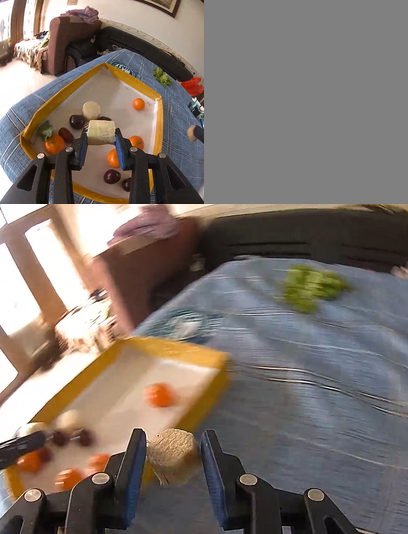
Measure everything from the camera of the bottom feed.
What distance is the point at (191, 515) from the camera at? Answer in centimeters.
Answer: ~17.8 centimeters
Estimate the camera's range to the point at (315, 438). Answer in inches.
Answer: ~8.1 inches
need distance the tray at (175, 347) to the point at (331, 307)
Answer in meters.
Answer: ~0.297 meters
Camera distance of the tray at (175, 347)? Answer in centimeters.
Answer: ~33.8 centimeters
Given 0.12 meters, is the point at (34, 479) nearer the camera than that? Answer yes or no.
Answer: no
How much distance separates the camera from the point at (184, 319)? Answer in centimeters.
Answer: ~45.9 centimeters
